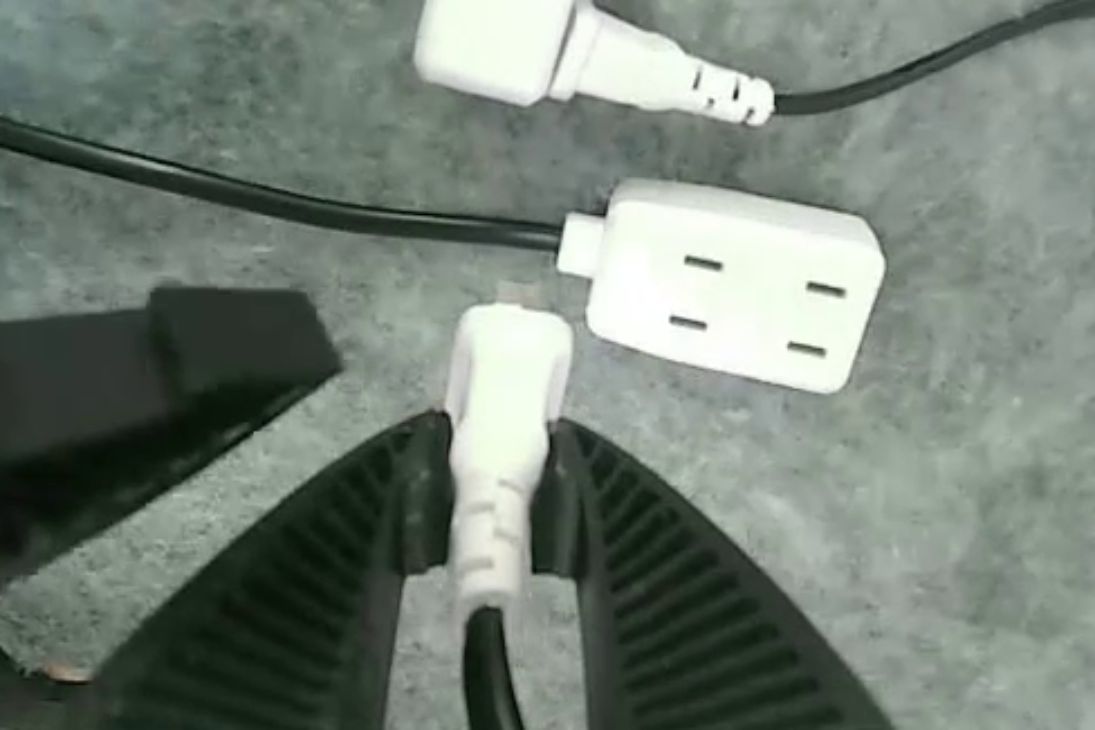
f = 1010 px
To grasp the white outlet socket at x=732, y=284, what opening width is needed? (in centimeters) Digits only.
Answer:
3.3
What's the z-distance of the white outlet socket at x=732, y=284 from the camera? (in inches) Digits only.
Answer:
7.1
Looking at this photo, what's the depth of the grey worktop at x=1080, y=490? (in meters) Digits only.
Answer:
0.220
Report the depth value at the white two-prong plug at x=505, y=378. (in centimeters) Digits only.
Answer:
12.1
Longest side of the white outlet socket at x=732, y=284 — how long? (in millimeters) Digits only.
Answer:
58
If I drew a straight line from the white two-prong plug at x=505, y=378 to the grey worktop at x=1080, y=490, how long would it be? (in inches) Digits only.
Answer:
6.2
